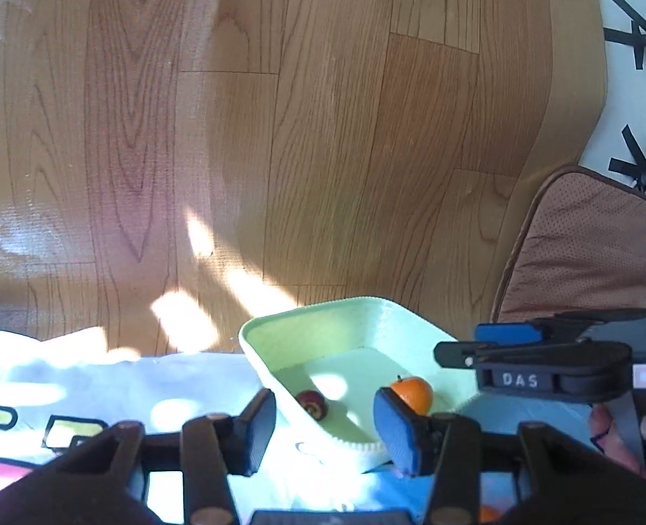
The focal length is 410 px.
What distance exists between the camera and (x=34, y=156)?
1.021 ft

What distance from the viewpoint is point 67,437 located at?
0.245m

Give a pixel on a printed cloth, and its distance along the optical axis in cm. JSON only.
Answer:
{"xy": [23, 408], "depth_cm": 25.6}

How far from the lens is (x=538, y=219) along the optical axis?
0.428 metres

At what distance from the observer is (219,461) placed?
0.077 metres

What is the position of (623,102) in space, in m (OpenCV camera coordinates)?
(0.393, -0.226, 0.398)

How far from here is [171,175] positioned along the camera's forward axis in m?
0.351

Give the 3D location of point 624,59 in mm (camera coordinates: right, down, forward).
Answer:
(391, -282, 373)

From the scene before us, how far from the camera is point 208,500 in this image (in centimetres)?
6.1

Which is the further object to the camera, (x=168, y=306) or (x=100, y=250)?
(x=168, y=306)

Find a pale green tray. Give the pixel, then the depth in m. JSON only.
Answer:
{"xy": [278, 349], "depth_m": 0.365}

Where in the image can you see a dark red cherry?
(313, 404)

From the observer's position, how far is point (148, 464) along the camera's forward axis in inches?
3.16

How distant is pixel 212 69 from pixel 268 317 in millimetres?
227

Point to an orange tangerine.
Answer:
[412,393]

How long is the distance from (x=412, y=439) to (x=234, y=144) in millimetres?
306

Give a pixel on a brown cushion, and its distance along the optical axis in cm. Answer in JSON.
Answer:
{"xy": [588, 245], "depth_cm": 45.0}

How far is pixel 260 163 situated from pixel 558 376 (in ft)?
0.957

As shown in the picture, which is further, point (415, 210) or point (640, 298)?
point (640, 298)

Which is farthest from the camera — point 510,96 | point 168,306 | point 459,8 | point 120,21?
point 168,306

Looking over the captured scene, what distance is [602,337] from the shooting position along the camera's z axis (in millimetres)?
196

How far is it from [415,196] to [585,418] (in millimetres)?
289
